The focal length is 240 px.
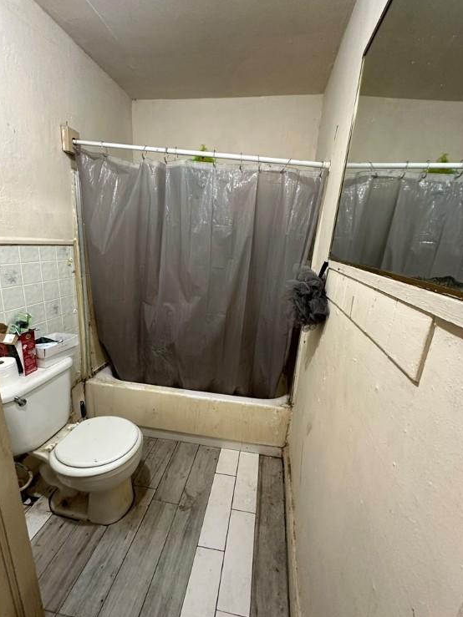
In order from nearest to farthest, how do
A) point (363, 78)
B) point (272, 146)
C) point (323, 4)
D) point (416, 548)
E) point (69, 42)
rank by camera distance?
point (416, 548)
point (363, 78)
point (323, 4)
point (69, 42)
point (272, 146)

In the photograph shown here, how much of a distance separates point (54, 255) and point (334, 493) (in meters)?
1.59

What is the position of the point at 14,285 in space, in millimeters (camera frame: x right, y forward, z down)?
(-995, 1119, -106)

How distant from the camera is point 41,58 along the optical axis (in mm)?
1115

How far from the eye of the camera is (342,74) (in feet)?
3.59

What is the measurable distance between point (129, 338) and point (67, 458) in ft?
2.36

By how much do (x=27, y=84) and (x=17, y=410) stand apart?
1426 millimetres

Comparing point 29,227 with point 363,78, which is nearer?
point 363,78

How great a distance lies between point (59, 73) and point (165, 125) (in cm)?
72

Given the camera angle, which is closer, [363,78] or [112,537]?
[363,78]

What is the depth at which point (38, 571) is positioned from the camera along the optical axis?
974 mm

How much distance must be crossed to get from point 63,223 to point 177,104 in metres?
1.22

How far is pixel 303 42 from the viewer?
1166 millimetres

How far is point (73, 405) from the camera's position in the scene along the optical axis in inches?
60.4

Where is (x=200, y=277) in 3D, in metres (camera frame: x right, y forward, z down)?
(-0.18, 1.42, -0.18)

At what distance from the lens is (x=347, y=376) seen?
2.11 ft

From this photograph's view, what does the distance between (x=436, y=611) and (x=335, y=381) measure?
1.56ft

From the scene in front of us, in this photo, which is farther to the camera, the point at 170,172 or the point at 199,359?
the point at 199,359

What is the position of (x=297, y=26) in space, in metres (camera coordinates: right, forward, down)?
(0.30, 1.08, -1.29)

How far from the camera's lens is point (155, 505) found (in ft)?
3.99

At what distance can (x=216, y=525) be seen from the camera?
1140 millimetres

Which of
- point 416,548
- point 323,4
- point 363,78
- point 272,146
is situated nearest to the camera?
point 416,548

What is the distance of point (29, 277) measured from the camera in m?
1.18
